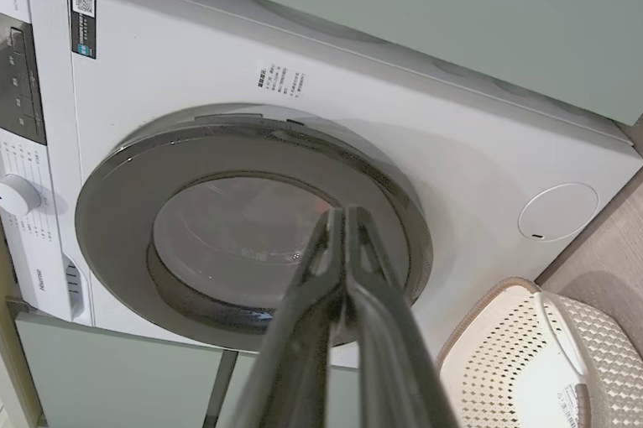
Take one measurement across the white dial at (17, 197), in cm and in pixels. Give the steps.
Real size ≈ 5.4 cm
Edges: (3, 178), (28, 212)
Apparent size = sqrt((28 - 3)^2 + (212 - 178)^2) = 42 px
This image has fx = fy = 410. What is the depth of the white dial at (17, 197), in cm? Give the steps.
Depth = focal length * real size / apparent size = 410 * 5.4 / 42 = 52.7 cm
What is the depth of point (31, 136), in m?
0.492
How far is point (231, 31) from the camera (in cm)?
40.4
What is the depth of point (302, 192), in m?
0.544
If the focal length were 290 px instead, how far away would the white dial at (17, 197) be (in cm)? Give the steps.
Depth = focal length * real size / apparent size = 290 * 5.4 / 42 = 37.3 cm
